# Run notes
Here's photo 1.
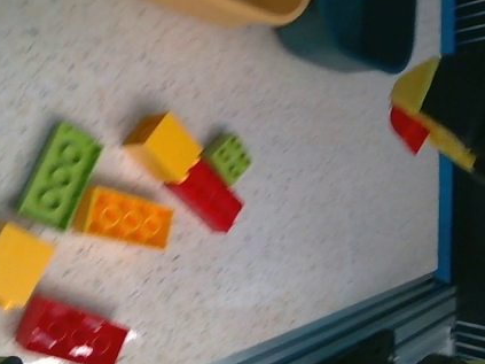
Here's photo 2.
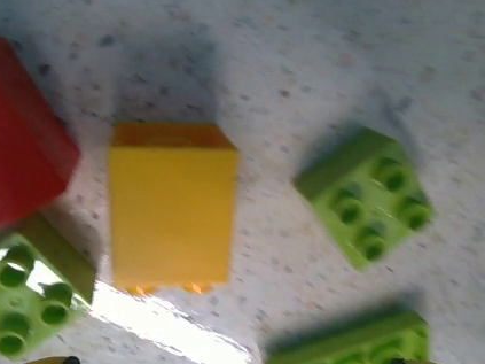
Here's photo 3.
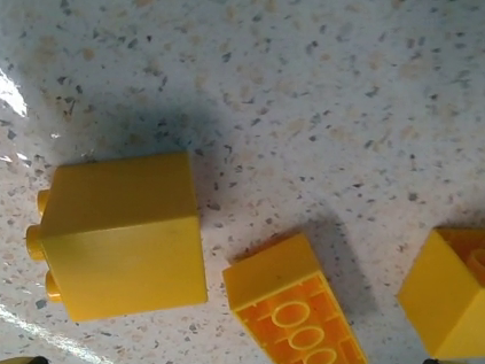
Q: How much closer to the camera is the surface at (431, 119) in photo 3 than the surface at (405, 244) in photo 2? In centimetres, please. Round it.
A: 3 centimetres
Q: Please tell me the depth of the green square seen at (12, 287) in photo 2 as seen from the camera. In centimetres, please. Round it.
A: 12 centimetres
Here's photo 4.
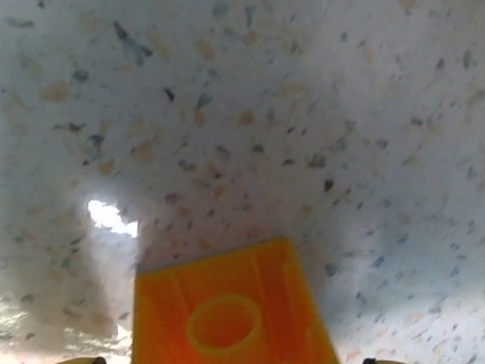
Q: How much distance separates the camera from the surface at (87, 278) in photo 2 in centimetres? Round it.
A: 14 centimetres
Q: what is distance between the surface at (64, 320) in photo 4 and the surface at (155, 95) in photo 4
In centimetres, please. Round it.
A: 5 centimetres
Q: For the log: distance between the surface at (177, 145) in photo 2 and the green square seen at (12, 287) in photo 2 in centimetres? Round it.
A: 6 centimetres
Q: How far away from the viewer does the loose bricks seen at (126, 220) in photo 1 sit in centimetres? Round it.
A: 30 centimetres
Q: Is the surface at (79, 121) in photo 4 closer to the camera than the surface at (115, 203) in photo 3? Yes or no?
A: Yes
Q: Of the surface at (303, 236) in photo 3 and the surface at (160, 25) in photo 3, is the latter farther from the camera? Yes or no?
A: No
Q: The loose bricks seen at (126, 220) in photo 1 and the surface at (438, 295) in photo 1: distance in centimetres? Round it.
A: 56 centimetres
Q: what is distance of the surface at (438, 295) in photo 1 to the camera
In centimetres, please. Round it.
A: 68 centimetres
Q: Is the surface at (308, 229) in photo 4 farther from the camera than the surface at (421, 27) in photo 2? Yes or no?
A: No
